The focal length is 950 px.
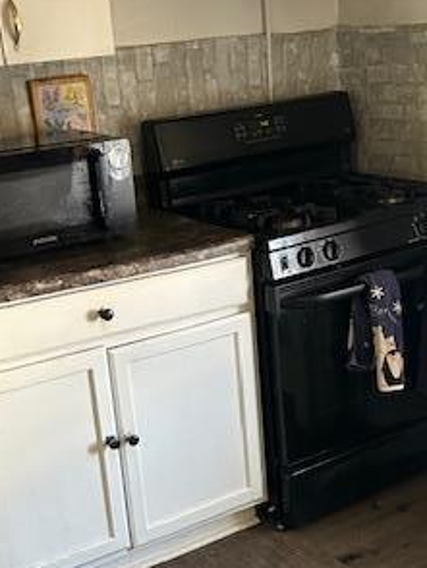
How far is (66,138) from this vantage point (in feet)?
8.95

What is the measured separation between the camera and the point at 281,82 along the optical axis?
10.9 feet

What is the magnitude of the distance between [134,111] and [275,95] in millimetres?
550

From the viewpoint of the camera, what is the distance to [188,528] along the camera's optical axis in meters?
2.69

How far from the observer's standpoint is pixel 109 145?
2.54 m

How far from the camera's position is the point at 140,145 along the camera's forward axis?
3.05 m

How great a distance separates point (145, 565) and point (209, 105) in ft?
4.93

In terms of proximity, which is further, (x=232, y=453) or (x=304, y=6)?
(x=304, y=6)

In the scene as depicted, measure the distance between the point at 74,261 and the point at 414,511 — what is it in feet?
4.30

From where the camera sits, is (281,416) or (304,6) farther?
(304,6)

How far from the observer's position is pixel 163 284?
2.48 m

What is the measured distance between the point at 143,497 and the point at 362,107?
5.30 ft

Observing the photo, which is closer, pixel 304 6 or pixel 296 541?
pixel 296 541

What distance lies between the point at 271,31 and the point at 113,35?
0.68 metres

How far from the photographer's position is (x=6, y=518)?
7.72 ft

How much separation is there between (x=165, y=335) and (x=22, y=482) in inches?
20.8

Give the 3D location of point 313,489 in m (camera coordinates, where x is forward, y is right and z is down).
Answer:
(2.80, 0.30, 0.62)

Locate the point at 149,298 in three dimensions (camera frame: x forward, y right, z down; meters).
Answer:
(2.46, -0.16, 0.04)

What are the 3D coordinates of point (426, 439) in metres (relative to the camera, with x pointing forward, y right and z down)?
(3.01, 0.69, 0.50)

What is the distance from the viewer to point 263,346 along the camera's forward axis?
8.77ft

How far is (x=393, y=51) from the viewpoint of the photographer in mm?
3172
